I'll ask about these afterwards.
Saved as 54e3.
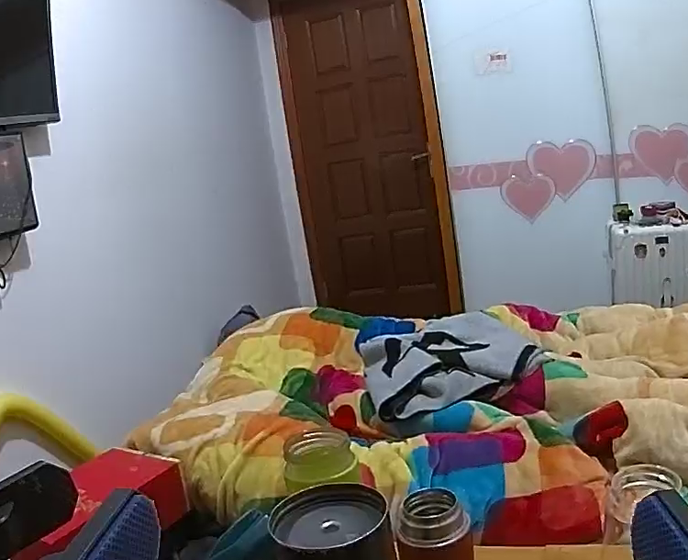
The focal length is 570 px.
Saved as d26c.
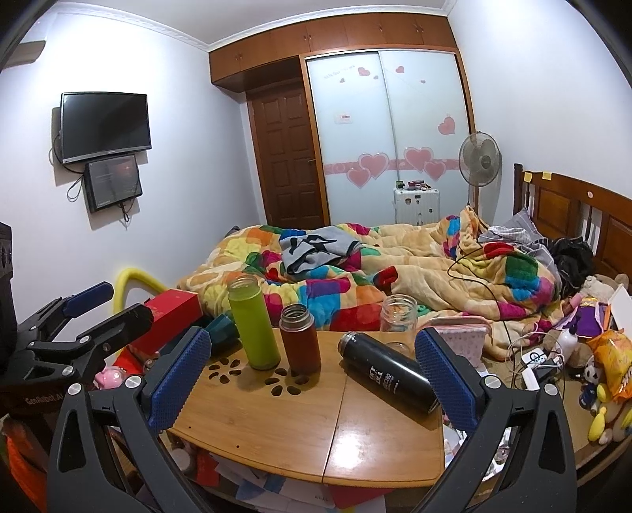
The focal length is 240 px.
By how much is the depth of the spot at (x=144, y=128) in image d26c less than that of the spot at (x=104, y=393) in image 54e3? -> 0.58 meters
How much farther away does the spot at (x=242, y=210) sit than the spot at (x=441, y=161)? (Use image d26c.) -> 0.89 meters
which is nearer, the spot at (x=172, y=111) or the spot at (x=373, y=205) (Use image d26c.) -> the spot at (x=172, y=111)
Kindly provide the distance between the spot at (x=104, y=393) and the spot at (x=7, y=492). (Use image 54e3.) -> 1.71 meters
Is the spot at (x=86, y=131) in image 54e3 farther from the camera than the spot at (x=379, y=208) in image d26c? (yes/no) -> no
